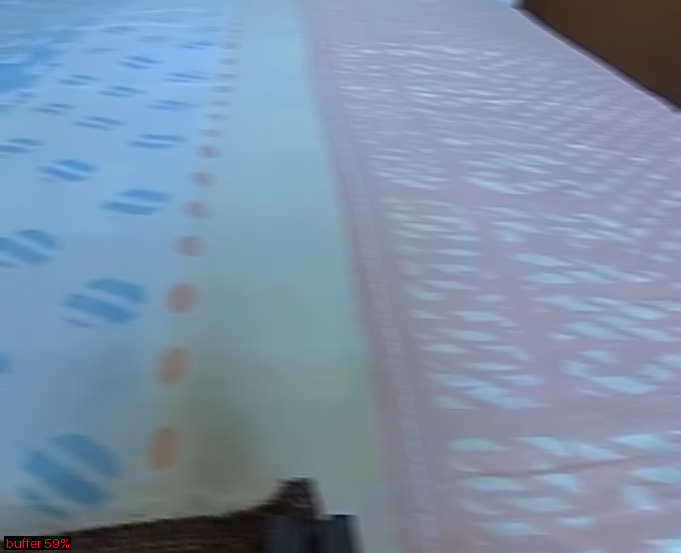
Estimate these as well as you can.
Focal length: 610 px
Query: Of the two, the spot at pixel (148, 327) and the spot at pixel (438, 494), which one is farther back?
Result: spot at pixel (148, 327)
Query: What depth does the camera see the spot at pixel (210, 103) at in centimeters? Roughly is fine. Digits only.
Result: 39
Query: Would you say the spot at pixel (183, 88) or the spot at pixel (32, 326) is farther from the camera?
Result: spot at pixel (183, 88)
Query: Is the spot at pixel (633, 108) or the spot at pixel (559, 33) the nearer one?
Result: spot at pixel (633, 108)
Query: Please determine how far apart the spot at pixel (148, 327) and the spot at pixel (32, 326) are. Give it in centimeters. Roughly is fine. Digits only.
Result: 4
